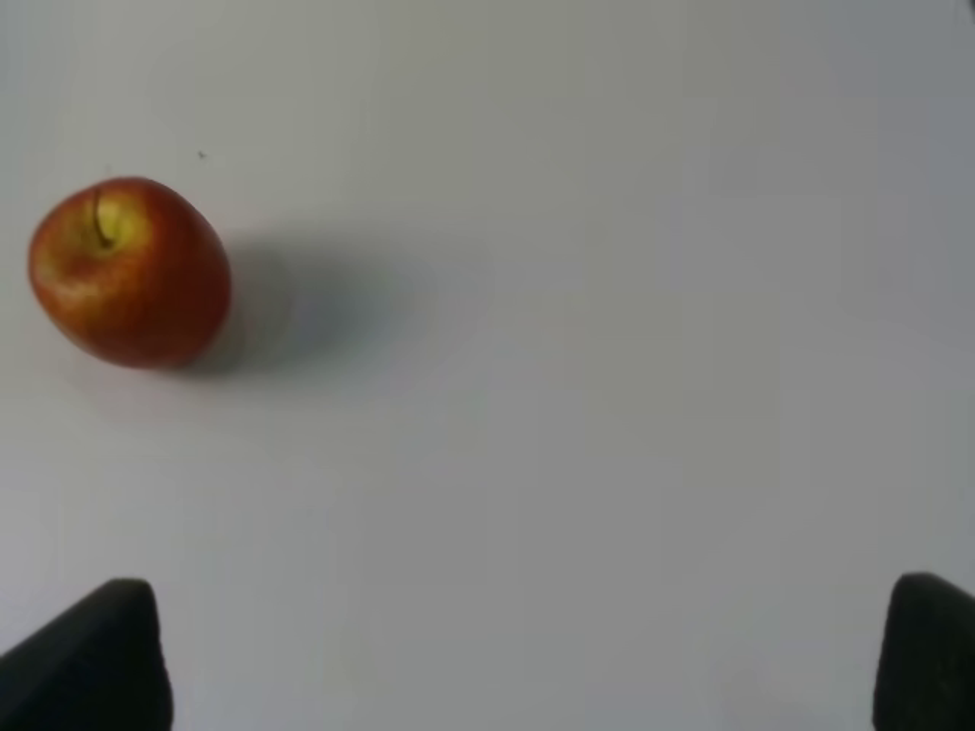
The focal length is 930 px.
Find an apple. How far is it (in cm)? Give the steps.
Location: (130, 273)
Edges: (70, 339), (197, 212)
Span in pixels = √((197 − 70)² + (339 − 212)²) = 180 px
True span ≈ 7.5 cm
Depth = focal length × true span / span in pixels = 930 × 7.5 / 180 = 38.8 cm
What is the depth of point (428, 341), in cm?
44.6
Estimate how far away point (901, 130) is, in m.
0.486
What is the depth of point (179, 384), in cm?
44.1
